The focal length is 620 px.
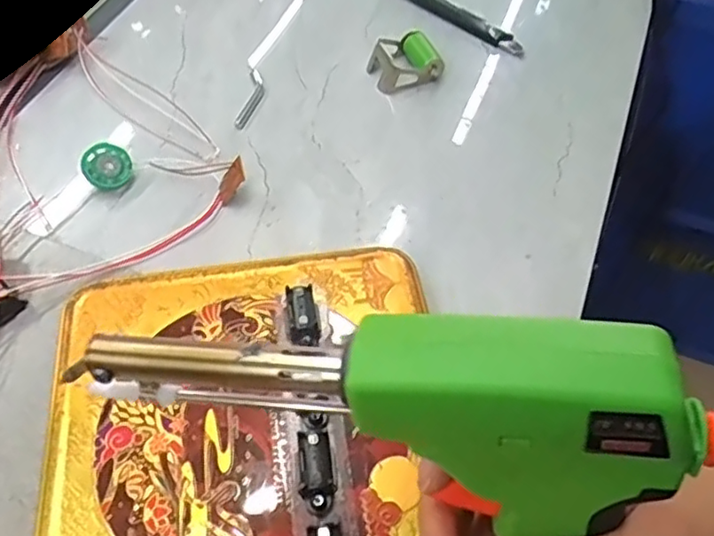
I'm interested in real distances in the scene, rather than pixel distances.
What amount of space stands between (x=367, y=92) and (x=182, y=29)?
15.9 cm

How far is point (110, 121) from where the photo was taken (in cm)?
42.8

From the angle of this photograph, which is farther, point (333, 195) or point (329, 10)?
point (329, 10)

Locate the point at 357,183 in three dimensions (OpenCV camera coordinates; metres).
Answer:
(0.000, -0.055, 0.402)

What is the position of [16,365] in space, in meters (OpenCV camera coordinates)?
(-0.182, 0.052, 0.332)

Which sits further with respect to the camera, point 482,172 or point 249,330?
point 482,172

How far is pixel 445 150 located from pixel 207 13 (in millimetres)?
234

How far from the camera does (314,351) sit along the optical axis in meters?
0.17

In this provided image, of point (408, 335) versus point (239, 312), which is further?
point (239, 312)

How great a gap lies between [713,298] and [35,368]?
1.07m

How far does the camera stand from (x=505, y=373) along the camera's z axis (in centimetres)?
14.9

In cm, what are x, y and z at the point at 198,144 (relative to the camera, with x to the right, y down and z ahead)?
(-10.7, -8.3, 41.9)

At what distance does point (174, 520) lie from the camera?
0.897 feet

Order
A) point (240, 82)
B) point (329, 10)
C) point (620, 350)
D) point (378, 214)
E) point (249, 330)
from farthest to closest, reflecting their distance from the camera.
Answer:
point (329, 10) → point (240, 82) → point (378, 214) → point (249, 330) → point (620, 350)

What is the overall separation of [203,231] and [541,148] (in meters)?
0.23

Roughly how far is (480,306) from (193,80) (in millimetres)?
263

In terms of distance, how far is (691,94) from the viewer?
801mm

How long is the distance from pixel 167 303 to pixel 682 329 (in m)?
1.07

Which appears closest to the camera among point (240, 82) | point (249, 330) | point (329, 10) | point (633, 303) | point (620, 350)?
point (620, 350)

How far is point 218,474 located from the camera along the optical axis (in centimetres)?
28.5

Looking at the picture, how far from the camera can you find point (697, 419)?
16.1 centimetres

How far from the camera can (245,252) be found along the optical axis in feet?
1.22

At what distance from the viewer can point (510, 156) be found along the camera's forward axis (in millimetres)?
423
